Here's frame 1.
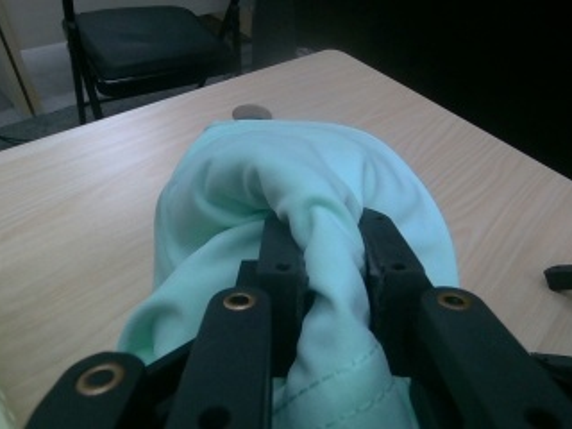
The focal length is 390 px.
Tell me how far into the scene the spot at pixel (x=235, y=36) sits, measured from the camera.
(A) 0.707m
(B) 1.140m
B
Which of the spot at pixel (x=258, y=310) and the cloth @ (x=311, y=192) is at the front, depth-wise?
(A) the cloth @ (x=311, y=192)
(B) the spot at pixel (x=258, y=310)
B
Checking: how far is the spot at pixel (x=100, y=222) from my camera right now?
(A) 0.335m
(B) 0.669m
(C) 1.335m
A
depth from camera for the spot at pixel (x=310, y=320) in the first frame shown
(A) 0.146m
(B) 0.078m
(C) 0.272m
B
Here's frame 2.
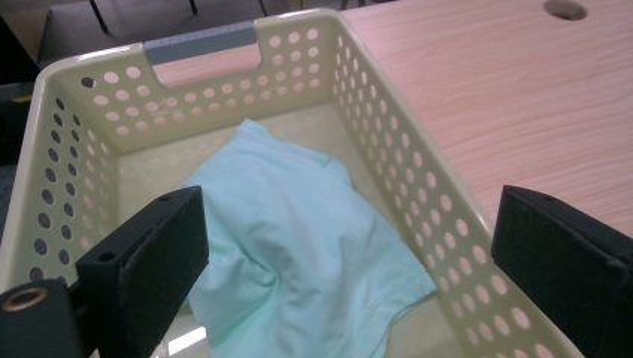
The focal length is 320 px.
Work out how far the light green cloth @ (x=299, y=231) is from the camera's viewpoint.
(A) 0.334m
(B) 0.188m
B
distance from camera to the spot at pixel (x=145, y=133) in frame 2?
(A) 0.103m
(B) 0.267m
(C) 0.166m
B
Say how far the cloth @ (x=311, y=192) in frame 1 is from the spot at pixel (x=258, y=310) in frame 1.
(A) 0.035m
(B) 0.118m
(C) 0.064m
A
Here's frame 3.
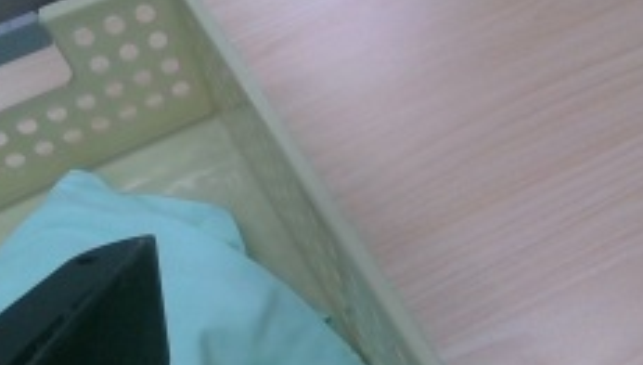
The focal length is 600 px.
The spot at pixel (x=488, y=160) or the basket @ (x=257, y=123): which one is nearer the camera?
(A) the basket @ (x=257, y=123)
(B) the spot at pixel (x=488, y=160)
A
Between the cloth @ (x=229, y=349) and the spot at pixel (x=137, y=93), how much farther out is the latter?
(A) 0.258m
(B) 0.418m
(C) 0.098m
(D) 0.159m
C
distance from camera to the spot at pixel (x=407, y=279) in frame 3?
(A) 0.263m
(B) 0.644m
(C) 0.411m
A
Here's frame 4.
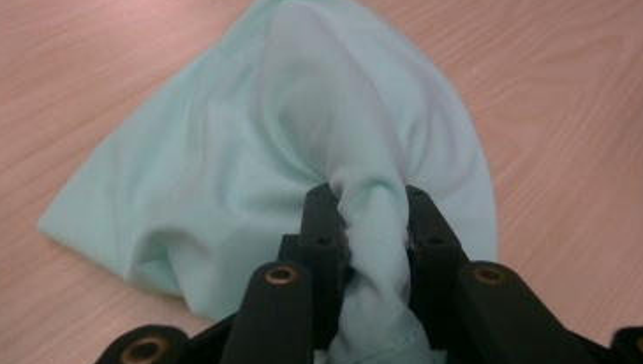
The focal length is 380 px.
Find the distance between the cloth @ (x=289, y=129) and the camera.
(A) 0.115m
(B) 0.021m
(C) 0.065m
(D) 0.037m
A
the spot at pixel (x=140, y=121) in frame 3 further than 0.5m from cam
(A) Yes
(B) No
B
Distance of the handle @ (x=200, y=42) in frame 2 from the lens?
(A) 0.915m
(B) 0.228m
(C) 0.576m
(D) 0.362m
B
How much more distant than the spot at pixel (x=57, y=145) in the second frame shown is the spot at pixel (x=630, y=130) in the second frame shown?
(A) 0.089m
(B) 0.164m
A
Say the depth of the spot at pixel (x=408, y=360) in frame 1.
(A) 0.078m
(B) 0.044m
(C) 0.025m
A
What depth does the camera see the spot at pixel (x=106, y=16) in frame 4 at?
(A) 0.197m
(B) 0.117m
A
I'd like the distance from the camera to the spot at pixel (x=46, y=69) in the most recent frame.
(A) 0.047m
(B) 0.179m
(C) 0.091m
B
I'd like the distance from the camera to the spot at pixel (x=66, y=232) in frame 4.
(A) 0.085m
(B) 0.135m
B
